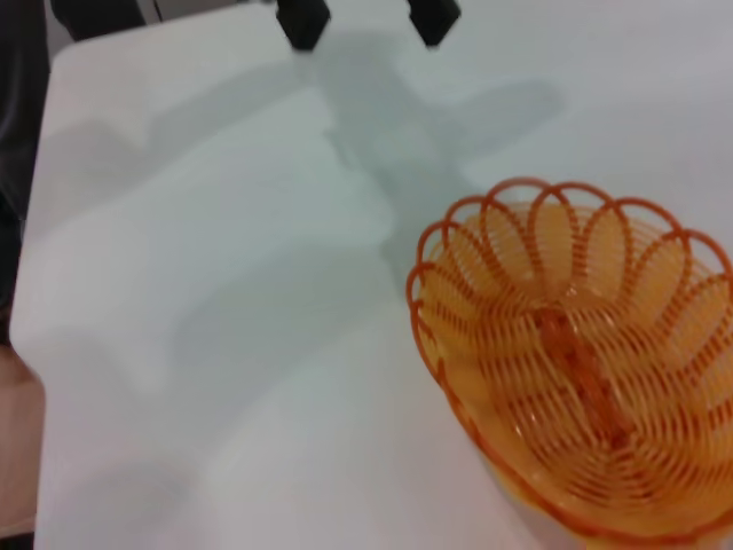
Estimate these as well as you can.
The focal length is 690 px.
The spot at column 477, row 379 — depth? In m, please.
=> 0.31 meters
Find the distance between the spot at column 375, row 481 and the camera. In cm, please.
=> 30 centimeters
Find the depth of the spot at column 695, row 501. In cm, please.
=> 26 centimeters
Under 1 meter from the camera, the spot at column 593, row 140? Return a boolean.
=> true
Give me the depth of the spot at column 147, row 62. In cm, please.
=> 60 centimeters
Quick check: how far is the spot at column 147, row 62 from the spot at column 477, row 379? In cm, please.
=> 44 centimeters
